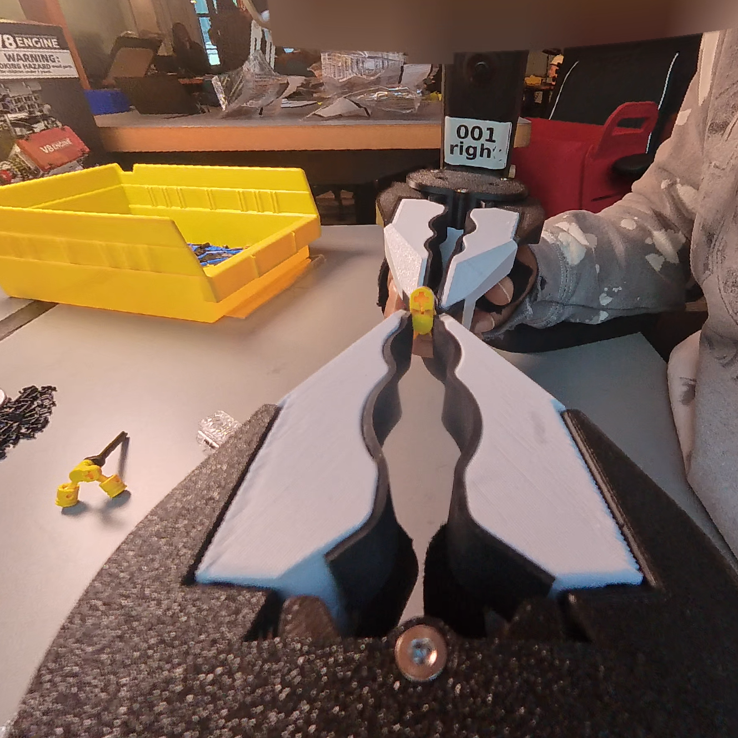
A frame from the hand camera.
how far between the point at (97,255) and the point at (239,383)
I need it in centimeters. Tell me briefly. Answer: Roughly 20.0 cm.
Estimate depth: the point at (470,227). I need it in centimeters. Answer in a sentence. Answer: The point at (470,227) sits about 21.9 cm away.
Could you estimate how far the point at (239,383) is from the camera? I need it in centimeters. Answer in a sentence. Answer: I'd say 36.4 cm.
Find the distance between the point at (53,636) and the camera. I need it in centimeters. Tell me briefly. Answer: Somewhere near 21.2 cm.
